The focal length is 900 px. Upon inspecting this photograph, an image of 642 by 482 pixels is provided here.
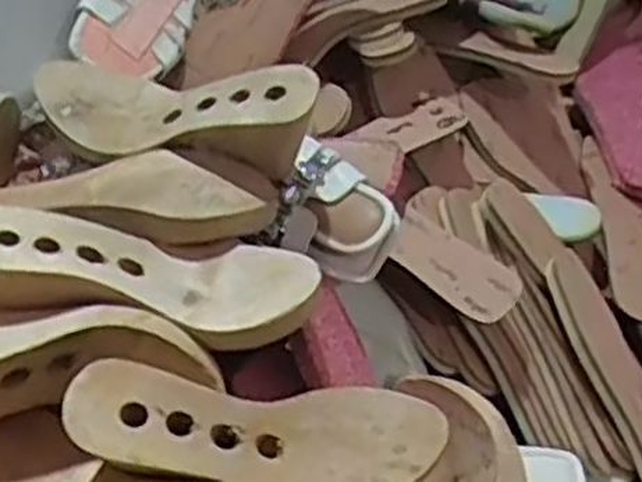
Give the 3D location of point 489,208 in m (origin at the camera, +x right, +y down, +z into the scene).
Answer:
(0.131, -0.025, 0.707)

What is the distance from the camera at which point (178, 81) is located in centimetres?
76.1

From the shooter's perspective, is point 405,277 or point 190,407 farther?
point 405,277

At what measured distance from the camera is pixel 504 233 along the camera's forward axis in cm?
71.0

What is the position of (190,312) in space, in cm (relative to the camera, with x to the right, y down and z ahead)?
(-8.4, 4.6, 57.3)

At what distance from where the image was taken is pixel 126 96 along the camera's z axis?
68.3 cm

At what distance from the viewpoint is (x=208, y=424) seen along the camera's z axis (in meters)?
0.53

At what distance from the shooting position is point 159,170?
617 millimetres

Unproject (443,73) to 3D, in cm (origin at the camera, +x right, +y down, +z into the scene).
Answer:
(10.5, -14.4, 77.6)

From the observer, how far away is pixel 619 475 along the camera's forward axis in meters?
0.71

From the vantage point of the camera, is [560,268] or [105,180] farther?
[560,268]

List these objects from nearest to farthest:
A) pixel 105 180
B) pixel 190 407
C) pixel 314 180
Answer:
1. pixel 190 407
2. pixel 105 180
3. pixel 314 180

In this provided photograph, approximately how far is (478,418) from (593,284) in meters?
0.20

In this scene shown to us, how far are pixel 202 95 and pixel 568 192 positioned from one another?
366 mm

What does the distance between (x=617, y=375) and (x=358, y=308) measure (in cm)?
23.0

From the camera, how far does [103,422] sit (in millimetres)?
505

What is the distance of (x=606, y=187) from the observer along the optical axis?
831 millimetres

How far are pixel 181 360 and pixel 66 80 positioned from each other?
245 mm

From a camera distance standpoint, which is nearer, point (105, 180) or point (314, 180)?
point (105, 180)

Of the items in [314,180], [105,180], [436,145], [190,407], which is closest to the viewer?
[190,407]

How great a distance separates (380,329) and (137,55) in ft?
0.97

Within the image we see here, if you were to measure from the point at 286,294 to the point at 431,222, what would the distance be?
174mm

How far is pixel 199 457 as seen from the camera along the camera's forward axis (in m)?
0.52
